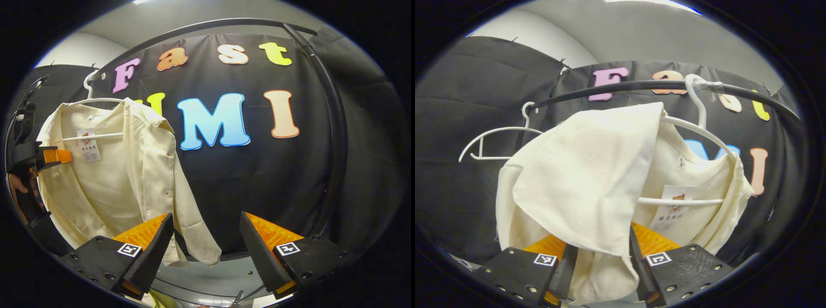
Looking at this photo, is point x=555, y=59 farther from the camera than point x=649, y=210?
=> Yes
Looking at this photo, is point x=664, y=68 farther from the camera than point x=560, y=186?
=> Yes
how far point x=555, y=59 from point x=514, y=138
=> 89.3 cm
